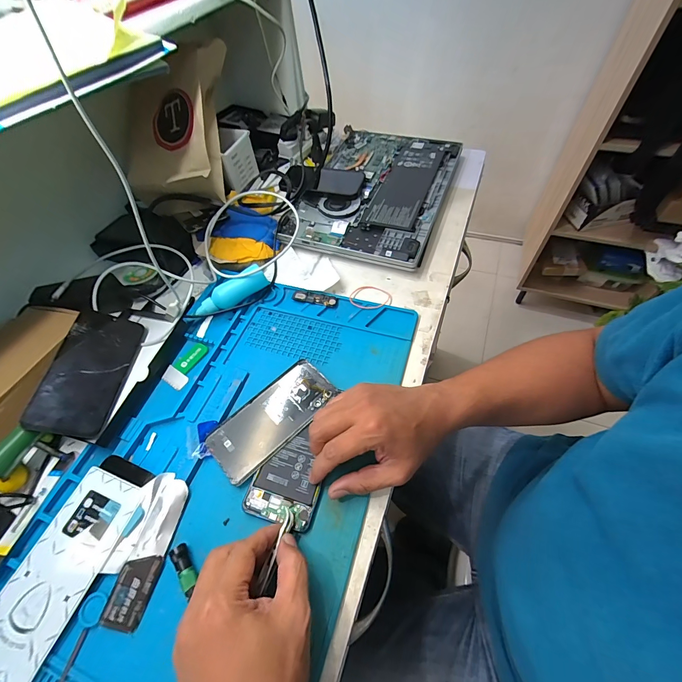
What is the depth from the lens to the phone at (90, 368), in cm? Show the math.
Edges: (120, 318), (55, 435)
True span across the view ~ 16.3 cm
Span in the image = sqrt((120 - 55)**2 + (435 - 318)**2) = 134 px
Focal length ~ 330 px
Depth = focal length * true span / span in the image = 330 * 16.3 / 134 = 40.1 cm
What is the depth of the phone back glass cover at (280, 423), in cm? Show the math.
Edges: (219, 466), (322, 373)
True span across the view ~ 16.0 cm
Span in the image = sqrt((322 - 219)**2 + (466 - 373)**2) = 139 px
Depth = focal length * true span / span in the image = 330 * 16.0 / 139 = 38.0 cm
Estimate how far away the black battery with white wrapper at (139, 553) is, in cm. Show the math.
Edges: (172, 474), (108, 628)
True span across the view ~ 15.9 cm
Span in the image = sqrt((172 - 108)**2 + (628 - 474)**2) = 167 px
Depth = focal length * true span / span in the image = 330 * 15.9 / 167 = 31.4 cm
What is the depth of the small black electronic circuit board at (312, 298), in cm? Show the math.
Edges: (293, 294), (337, 302)
True span across the view ~ 6.6 cm
Span in the image = sqrt((337 - 293)**2 + (302 - 294)**2) = 45 px
Depth = focal length * true span / span in the image = 330 * 6.6 / 45 = 48.4 cm
